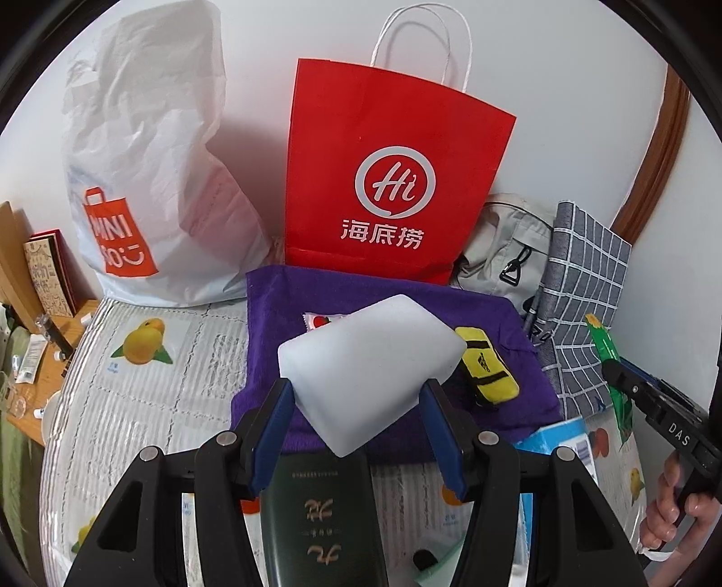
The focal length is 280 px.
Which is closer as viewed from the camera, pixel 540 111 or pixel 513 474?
pixel 513 474

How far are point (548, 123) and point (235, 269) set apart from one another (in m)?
0.519

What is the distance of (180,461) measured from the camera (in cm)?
6.2

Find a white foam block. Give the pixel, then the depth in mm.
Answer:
(370, 357), 119 mm

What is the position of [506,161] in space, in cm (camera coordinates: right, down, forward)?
(24.1, -24.4, 35.1)

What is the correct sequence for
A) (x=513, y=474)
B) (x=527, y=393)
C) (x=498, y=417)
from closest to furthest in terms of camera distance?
(x=513, y=474)
(x=498, y=417)
(x=527, y=393)

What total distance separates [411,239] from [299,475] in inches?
10.67

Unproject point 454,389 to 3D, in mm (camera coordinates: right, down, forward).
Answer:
(109, 85, 289)

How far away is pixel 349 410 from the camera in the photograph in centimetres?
10.3

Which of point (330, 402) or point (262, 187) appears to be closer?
point (330, 402)

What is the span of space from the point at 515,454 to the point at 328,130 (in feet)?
0.893

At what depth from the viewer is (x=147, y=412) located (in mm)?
205

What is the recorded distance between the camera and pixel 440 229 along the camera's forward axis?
1.011 ft

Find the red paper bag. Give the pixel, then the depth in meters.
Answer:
[388, 136], 0.224 meters

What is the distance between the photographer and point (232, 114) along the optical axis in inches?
10.66

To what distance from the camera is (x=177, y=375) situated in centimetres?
24.0

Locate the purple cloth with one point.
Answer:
(280, 307)

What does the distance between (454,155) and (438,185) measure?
3.9cm

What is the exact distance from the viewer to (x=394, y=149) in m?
0.234

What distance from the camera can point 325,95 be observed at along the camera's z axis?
191mm
